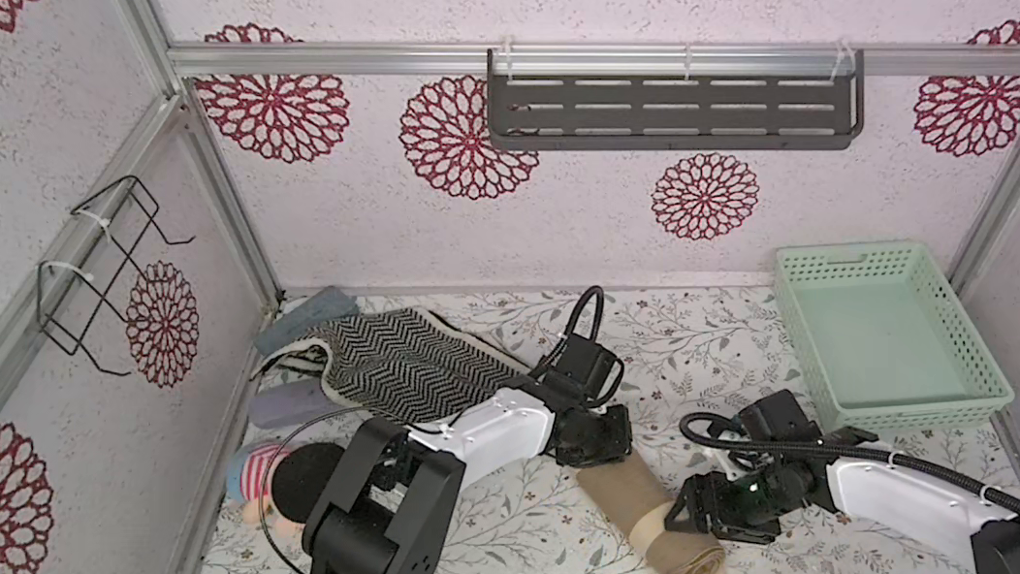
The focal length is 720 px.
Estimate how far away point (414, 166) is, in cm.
109.0
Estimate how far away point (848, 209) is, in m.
1.167
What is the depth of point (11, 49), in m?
0.711
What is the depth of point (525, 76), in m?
0.938
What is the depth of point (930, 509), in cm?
56.3
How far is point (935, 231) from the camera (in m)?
1.199
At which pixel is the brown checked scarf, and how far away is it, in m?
(691, 564), 0.847 m
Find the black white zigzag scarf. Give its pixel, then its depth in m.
(392, 366), 1.062 m
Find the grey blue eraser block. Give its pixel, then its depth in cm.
(331, 304), 118.6 cm
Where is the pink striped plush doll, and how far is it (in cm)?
(251, 468), 93.4 cm
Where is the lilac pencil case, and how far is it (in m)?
(292, 402), 1.069 m
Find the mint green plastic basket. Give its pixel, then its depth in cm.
(884, 340), 117.6 cm
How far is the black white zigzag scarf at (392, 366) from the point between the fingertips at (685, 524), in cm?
48.0
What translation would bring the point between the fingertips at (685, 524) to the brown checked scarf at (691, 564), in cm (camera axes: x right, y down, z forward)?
-0.1, 3.4, -6.0
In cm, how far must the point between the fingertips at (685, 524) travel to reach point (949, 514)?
40.4
